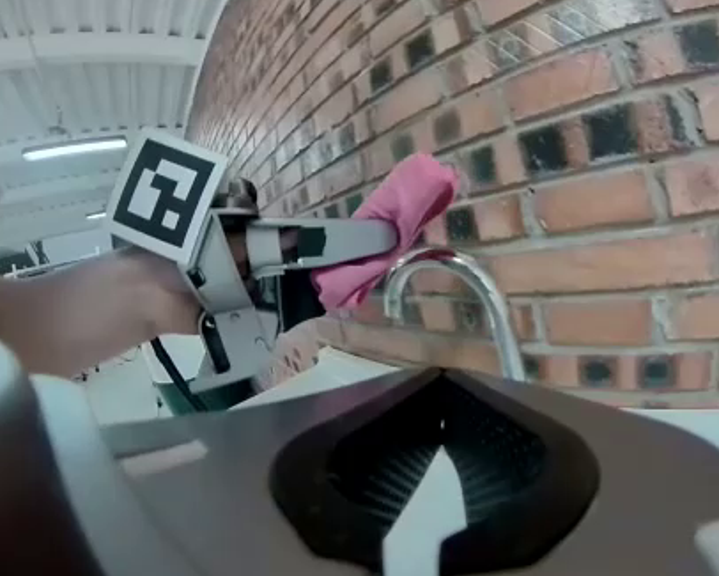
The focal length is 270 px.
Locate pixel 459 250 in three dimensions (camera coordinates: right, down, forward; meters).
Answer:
(0.121, -0.044, 0.309)

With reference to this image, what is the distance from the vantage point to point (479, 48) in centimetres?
20.1

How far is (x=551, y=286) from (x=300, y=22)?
0.734 m

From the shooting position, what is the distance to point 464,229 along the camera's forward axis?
29.3cm

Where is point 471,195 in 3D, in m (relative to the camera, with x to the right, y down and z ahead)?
(0.125, -0.104, 0.271)

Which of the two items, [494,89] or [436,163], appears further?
[494,89]

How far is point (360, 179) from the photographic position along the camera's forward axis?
0.417m

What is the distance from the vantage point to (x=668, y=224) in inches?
4.82

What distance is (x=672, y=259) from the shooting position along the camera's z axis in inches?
5.04

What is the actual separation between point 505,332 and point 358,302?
0.132 metres

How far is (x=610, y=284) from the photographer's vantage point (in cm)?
18.0

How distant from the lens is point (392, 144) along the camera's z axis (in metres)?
0.342

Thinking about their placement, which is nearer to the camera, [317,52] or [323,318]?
[317,52]

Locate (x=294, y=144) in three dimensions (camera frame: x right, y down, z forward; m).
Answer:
(-0.159, -0.311, 0.562)

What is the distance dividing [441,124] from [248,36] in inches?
37.19

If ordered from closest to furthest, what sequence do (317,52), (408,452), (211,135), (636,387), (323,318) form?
1. (408,452)
2. (636,387)
3. (317,52)
4. (323,318)
5. (211,135)

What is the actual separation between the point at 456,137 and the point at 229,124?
42.21 inches

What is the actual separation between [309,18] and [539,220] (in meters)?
0.632

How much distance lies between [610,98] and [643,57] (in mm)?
51

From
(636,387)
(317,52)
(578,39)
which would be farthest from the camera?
(317,52)

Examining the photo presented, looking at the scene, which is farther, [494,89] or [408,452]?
[494,89]

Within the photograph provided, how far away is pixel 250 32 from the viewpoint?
2.275 feet

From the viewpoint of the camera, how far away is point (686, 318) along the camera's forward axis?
12.8cm
